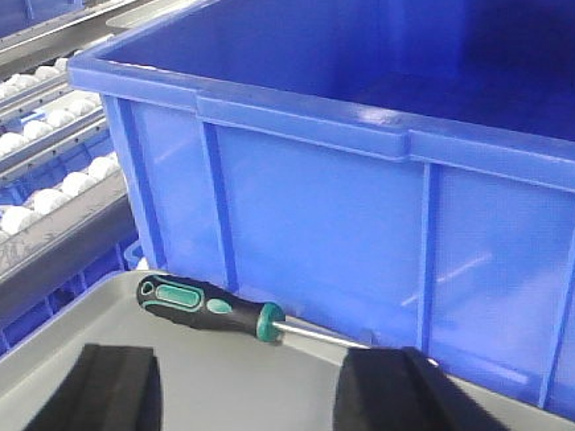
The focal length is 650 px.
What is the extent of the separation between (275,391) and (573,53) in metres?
0.49

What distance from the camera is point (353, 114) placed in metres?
0.31

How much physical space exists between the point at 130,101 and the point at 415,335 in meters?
0.22

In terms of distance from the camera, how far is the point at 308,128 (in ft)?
1.03

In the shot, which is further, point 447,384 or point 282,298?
point 282,298

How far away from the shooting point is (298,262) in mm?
398

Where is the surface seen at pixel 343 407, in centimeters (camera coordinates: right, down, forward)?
(0.9, 3.3, 11.1)

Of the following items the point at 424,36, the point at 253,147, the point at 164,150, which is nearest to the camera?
the point at 253,147

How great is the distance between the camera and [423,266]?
337 millimetres

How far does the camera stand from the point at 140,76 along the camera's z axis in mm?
377

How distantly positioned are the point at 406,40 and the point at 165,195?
43.9cm

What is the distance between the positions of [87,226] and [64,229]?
0.02m

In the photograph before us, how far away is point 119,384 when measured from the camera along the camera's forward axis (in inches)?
3.85

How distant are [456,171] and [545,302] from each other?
7.8 cm

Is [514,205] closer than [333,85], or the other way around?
[514,205]

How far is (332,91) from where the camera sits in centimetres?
69.0

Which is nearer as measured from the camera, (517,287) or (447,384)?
(447,384)

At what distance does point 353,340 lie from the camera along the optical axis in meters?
0.40

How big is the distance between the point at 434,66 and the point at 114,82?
18.66 inches

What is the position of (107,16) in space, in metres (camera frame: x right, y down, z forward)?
(-0.300, -0.333, 1.085)

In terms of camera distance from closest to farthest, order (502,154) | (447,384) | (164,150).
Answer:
(447,384)
(502,154)
(164,150)

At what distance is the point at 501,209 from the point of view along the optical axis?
0.989 feet

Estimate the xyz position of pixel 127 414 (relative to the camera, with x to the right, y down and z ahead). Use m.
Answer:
(-0.023, 0.028, 0.091)
